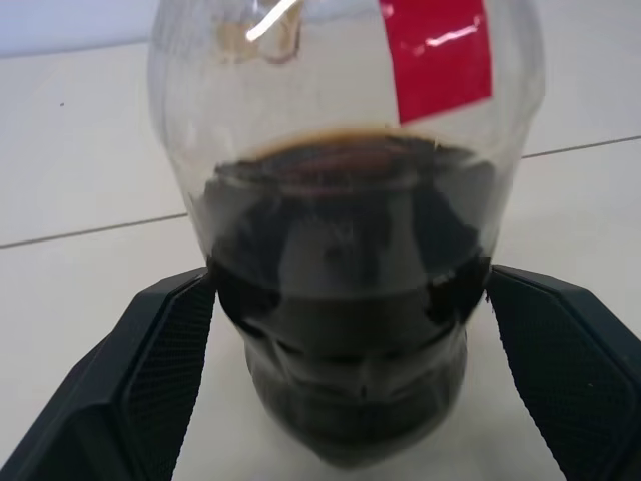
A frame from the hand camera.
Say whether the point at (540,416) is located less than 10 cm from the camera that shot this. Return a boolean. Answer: True
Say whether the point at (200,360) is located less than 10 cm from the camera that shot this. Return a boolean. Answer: True
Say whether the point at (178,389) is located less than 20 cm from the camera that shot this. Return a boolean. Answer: True
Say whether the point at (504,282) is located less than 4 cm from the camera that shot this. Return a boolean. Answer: False
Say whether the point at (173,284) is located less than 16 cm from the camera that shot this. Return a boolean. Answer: True
